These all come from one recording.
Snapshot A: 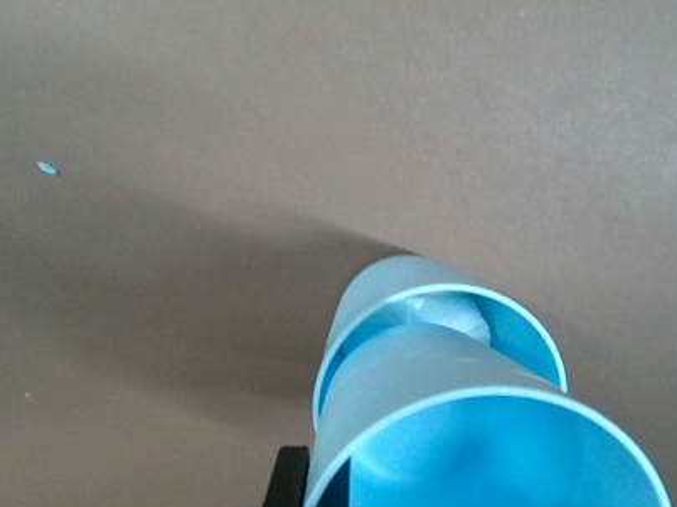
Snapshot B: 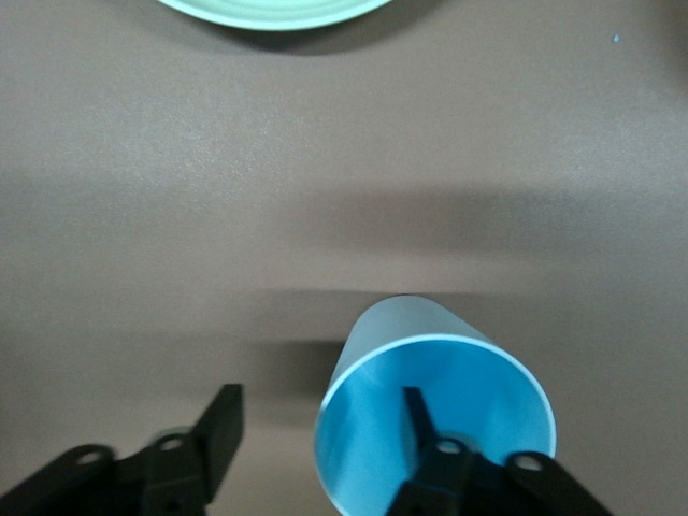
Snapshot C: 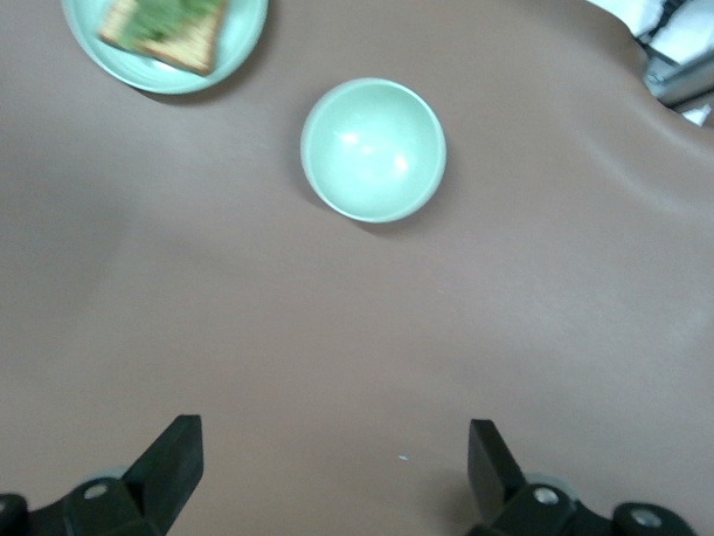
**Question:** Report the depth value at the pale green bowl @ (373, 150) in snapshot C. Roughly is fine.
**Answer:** 48 centimetres

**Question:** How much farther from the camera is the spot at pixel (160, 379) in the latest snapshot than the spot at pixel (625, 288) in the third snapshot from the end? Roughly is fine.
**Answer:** 23 centimetres

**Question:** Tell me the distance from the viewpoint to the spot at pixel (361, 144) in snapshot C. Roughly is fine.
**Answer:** 48 centimetres

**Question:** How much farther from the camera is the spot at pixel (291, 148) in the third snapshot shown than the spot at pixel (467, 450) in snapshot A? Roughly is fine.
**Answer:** 28 centimetres

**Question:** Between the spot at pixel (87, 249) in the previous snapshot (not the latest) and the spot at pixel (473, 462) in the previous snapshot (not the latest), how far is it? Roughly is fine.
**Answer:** 20 centimetres

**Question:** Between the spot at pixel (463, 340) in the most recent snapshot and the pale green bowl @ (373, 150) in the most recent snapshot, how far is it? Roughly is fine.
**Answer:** 23 centimetres

